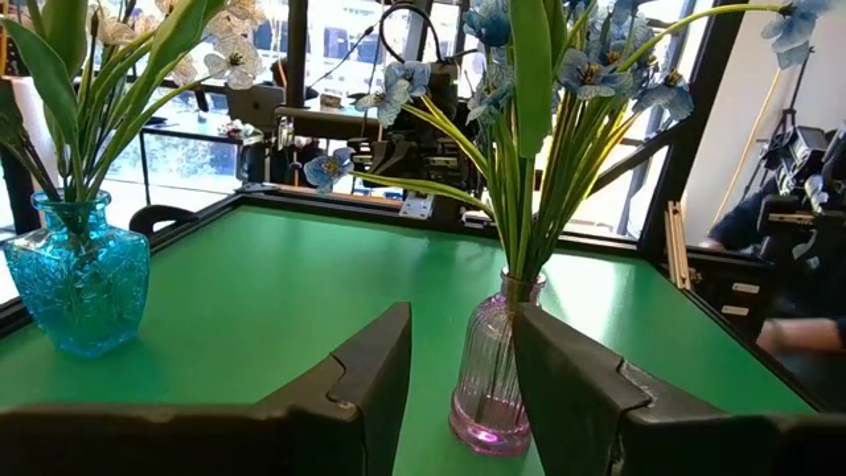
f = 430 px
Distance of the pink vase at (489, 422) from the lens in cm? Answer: It's roughly 30.4 centimeters from the lens.
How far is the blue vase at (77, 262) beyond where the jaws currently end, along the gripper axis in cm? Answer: 19.4 centimeters along the approach axis.
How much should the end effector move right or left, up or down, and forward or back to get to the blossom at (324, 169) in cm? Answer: 7.5 centimeters left, 0.7 centimeters up and 17.0 centimeters forward in the hand's frame.
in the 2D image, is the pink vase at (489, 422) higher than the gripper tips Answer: No.
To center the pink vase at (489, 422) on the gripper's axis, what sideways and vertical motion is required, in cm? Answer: The in-plane displacement from the gripper axis to the pink vase at (489, 422) amounts to 3.4 centimeters right and 16.9 centimeters down.
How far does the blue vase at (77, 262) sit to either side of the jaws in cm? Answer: Just about 27.1 centimeters left.
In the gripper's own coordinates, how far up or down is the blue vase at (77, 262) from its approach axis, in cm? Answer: In the gripper's frame, the vertical correction needed to align with the blue vase at (77, 262) is 6.6 centimeters down.
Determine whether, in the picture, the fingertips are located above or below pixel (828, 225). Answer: The fingertips appear below pixel (828, 225) in the picture.
